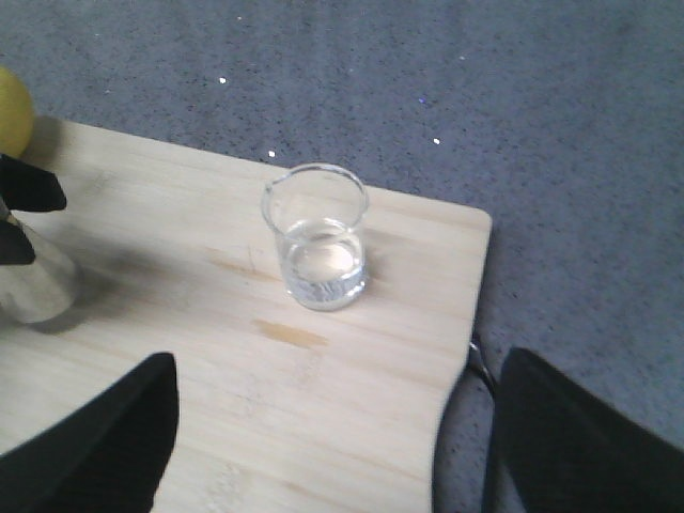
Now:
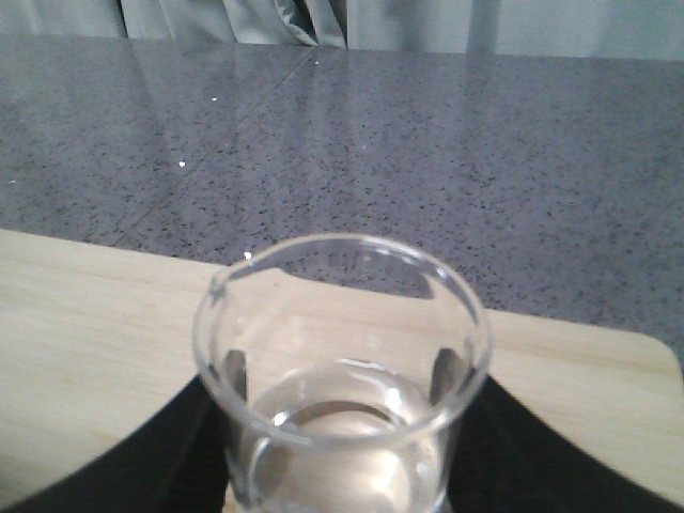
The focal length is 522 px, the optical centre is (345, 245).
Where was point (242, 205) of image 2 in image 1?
[265, 116]
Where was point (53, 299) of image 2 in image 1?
[167, 180]
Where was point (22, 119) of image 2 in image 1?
[95, 32]
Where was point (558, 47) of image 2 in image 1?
out of view
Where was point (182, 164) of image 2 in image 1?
[222, 80]
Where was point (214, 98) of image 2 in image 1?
[239, 17]
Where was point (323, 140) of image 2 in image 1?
[322, 62]
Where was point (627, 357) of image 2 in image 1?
[466, 220]
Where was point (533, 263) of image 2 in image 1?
[444, 164]
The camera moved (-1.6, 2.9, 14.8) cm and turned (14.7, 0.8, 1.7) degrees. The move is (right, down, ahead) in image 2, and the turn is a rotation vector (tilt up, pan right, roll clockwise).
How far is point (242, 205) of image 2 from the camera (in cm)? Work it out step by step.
Same point in image 1: (265, 116)
Lens distortion: small
With the camera's turn undone = (265, 116) rotated by (-14.7, -0.8, -1.7) degrees = (258, 255)
Shift in y = 255 - 205 = 50 px
Pixels from centre = 255 - 245 = 10 px
Depth = (focal length * move down - pixels from centre * move ahead) / shift = (522 * 2.9 - 10 * 14.8) / 50 = (1513.8 - 148) / 50 = 1365.8 / 50 = 27.3 cm
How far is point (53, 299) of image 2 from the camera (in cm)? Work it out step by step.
Same point in image 1: (167, 180)
Lens distortion: small
With the camera's turn undone = (167, 180) rotated by (-14.7, -0.8, -1.7) degrees = (158, 320)
Shift in x = 158 - 53 = 105 px
Pixels from centre = 158 - 345 = -187 px
Depth = (focal length * move right - pixels from centre * move ahead) / shift = (522 * (-1.6) - (-187) * 14.8) / 105 = (-835.2 - (-2767.6)) / 105 = 1932.4 / 105 = 18.4 cm
